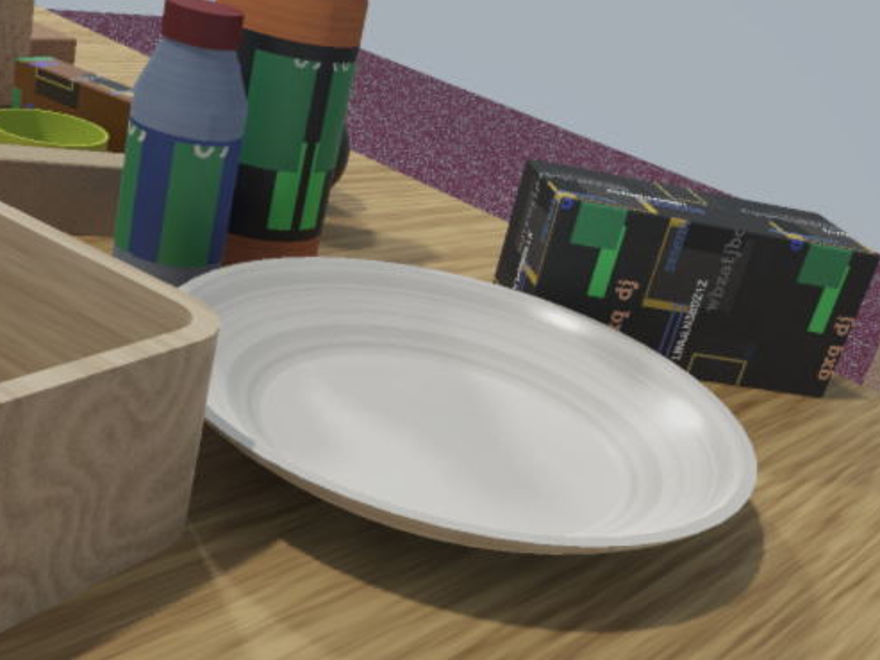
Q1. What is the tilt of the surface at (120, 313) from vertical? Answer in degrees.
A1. 0 degrees

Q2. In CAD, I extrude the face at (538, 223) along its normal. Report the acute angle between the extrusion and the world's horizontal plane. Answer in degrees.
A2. 0 degrees

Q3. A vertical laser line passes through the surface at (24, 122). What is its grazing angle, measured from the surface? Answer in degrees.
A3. 3 degrees

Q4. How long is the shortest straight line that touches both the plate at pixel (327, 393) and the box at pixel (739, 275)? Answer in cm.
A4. 0.5 cm

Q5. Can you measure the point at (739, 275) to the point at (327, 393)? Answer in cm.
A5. 19.9 cm

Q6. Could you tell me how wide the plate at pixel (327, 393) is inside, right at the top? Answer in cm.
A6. 19.7 cm

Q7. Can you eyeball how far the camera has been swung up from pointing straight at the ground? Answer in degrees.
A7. 69 degrees

